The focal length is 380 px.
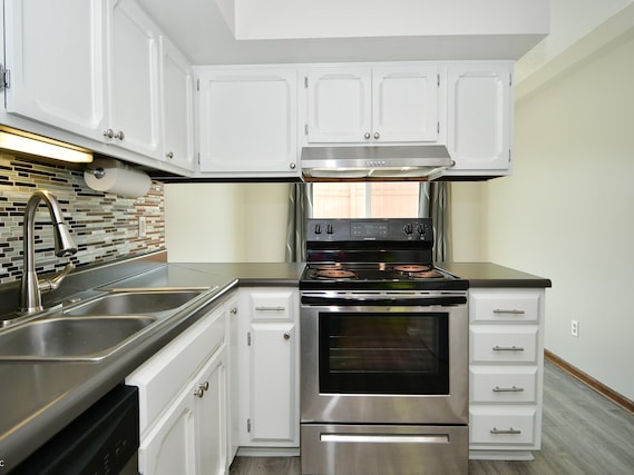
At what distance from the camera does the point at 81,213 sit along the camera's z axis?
1.63 m

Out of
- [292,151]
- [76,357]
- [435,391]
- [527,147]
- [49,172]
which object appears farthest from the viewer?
[527,147]

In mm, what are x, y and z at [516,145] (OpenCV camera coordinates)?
(1928, -894, 3747)

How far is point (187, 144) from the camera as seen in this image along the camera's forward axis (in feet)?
6.81

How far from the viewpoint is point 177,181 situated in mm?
2383

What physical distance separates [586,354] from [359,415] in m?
2.03

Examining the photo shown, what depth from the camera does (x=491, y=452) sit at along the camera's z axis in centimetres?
194

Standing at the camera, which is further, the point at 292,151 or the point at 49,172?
the point at 292,151

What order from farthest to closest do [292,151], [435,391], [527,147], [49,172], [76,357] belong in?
[527,147], [292,151], [435,391], [49,172], [76,357]

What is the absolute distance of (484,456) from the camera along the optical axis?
1.95 metres

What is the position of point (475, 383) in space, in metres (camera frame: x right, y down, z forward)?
(0.77, 0.71, 1.88)

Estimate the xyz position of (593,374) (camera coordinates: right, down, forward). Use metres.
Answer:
(1.97, 0.98, 2.77)

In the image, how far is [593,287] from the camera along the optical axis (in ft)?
9.15

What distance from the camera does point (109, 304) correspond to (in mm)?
1494

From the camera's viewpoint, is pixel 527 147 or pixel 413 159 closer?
pixel 413 159

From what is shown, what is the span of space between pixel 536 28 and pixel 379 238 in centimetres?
131

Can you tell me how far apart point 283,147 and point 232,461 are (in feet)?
5.39

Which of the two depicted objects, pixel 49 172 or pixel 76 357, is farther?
pixel 49 172

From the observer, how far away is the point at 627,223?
2472 mm

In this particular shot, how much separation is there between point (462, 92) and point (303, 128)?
2.99 feet

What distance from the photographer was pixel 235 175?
222cm

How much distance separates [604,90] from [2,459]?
346 centimetres

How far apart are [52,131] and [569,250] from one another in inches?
132
